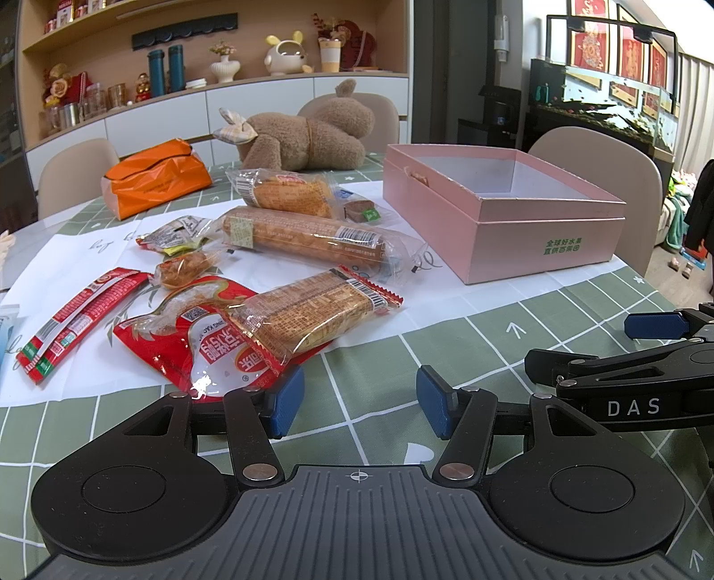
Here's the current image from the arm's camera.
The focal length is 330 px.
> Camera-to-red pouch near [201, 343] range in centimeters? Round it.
Approximately 16 cm.
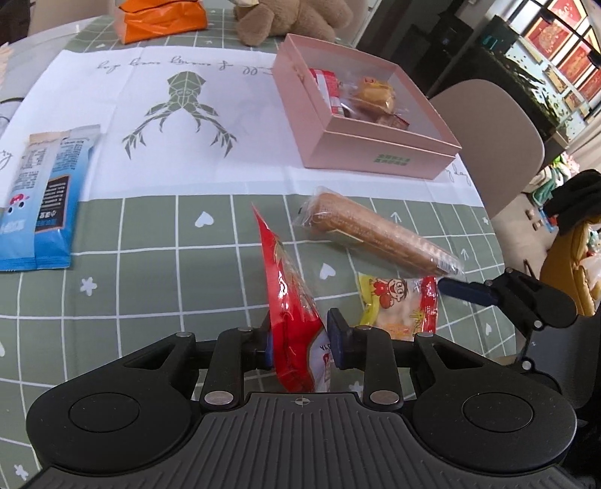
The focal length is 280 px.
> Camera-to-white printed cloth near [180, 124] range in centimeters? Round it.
Approximately 25 cm.
